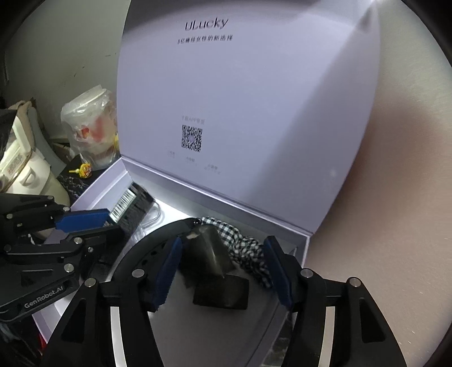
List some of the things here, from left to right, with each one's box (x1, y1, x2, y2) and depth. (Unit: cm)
1. yellow wrapped lollipop: [69, 163, 92, 178]; 23.5 cm
2. white plastic appliance: [73, 0, 379, 367]; 9.9 cm
3. black and white checkered scrunchie: [202, 217, 272, 288]; 13.7 cm

